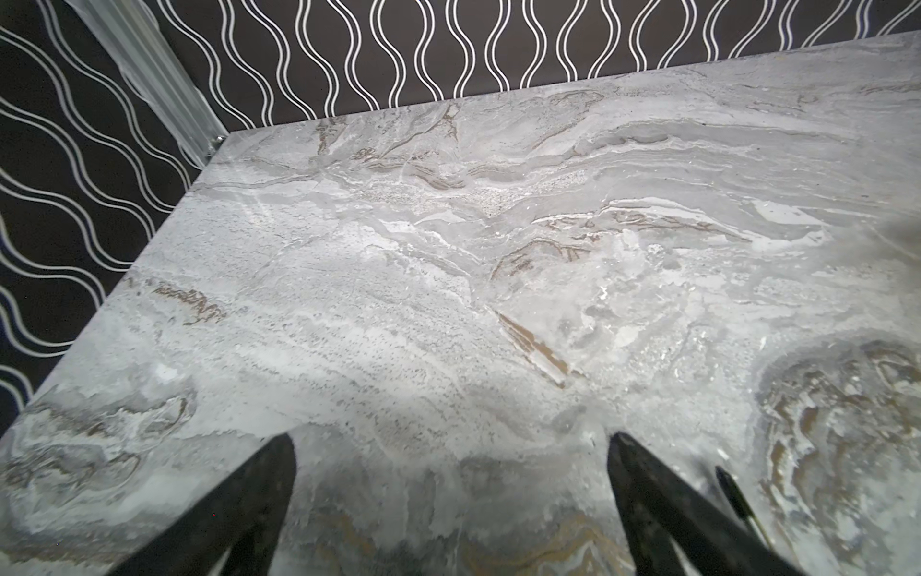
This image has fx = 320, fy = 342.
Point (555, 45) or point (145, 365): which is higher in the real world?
Point (555, 45)

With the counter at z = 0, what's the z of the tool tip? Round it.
5 cm

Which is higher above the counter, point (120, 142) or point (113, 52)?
Point (113, 52)

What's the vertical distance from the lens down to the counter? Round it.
15 cm

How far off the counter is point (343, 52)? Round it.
4 cm

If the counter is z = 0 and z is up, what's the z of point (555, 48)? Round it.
2 cm

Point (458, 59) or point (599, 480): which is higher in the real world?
Point (458, 59)

